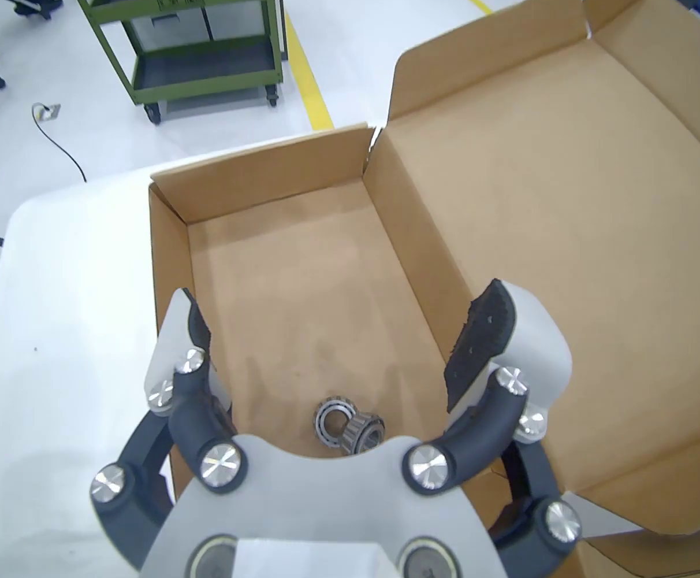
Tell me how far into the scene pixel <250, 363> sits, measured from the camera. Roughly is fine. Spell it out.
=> Two hundred thirty-five millimetres.
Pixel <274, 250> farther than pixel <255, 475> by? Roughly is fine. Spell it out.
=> Two hundred fourteen millimetres.
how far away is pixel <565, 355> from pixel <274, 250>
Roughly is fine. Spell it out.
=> Two hundred forty-four millimetres.
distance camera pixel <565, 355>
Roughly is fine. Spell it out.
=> Seventy-seven millimetres.
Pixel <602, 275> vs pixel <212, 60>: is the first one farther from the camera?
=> No.
